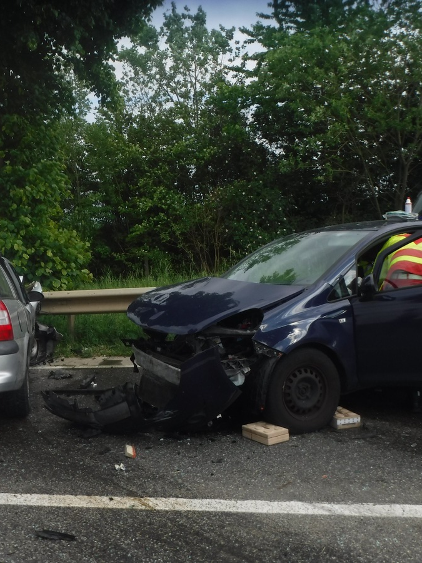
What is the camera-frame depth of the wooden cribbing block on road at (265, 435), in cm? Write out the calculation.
Opposite edges: (241, 426), (288, 439)
True size across the line of sight ≈ 35.2 cm
Size in the image = √((288 - 241)² + (439 - 426)²) = 49 px
Focal length ≈ 620 px
Distance from the camera = focal length · true size / size in the image = 620 · 35.2 / 49 = 445.4 cm
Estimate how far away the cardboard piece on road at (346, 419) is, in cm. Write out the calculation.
Opposite edges: (330, 423), (362, 423)
True size across the line of sight ≈ 23.9 cm
Size in the image = 362 - 330 = 32 px
Distance from the camera = focal length · true size / size in the image = 620 · 23.9 / 32 = 463.1 cm
